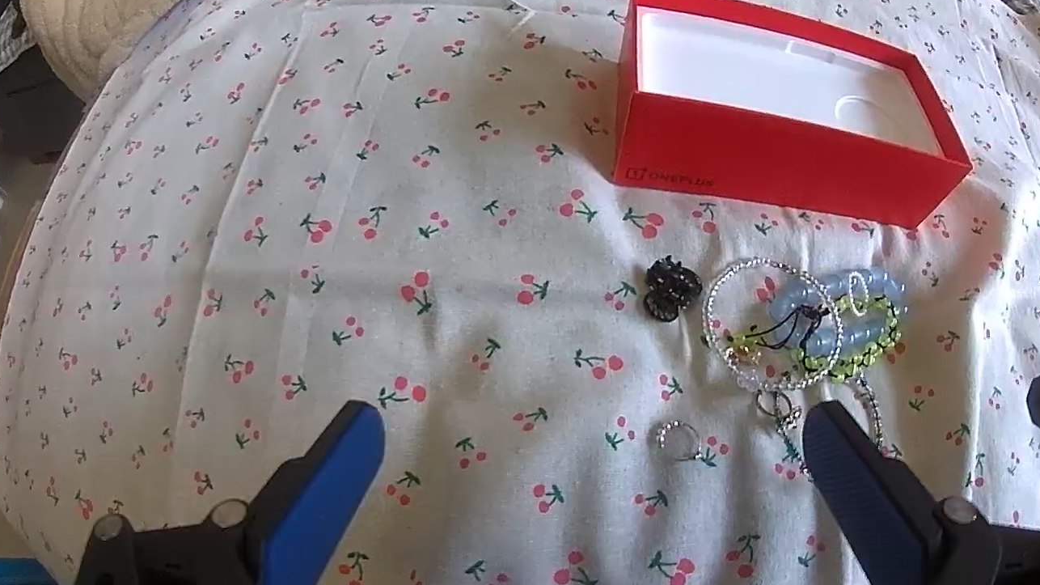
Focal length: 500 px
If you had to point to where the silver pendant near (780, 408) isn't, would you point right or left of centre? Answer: Left
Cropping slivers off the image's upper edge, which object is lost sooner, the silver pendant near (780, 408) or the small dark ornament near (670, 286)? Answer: The small dark ornament
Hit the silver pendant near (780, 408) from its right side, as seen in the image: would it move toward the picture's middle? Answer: Yes
